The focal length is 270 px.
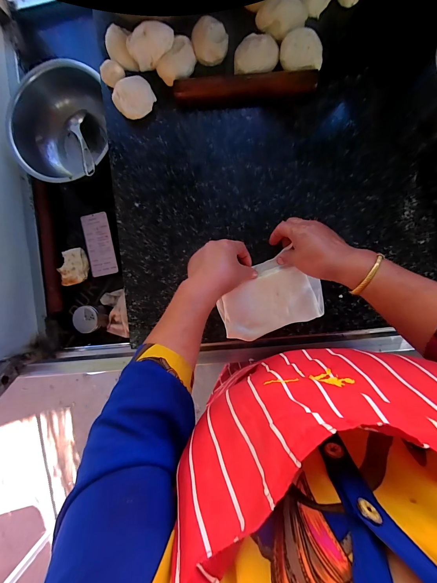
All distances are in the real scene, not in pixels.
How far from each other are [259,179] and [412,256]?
28.0cm

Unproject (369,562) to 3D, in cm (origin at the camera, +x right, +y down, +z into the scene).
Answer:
(7.0, 12.5, 12.7)

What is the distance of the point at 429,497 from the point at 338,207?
16.09 inches

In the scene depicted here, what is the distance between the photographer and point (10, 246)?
672 mm

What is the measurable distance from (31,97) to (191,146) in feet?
1.393

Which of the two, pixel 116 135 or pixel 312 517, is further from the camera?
pixel 116 135

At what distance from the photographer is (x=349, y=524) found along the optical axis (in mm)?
144

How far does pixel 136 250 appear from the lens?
19.27 inches

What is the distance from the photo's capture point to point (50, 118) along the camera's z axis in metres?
0.662

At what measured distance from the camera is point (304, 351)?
33.9 cm

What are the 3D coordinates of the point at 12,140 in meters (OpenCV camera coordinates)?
(-0.461, -0.339, 0.616)

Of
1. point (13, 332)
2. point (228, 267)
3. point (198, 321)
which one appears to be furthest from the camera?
point (13, 332)

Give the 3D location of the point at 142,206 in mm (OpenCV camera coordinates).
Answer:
(-134, -152, 489)

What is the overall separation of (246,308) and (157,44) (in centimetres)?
44.8

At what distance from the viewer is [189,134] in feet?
1.565

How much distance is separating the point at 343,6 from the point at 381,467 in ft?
2.055

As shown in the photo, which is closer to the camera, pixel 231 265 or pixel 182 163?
pixel 231 265

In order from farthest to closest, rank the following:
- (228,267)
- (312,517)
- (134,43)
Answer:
(134,43)
(228,267)
(312,517)

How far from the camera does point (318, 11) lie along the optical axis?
44.2 cm

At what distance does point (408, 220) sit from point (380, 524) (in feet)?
1.478

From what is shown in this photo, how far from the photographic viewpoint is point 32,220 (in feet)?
2.323

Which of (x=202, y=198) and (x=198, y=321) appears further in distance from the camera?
(x=202, y=198)

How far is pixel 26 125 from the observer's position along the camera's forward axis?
629mm
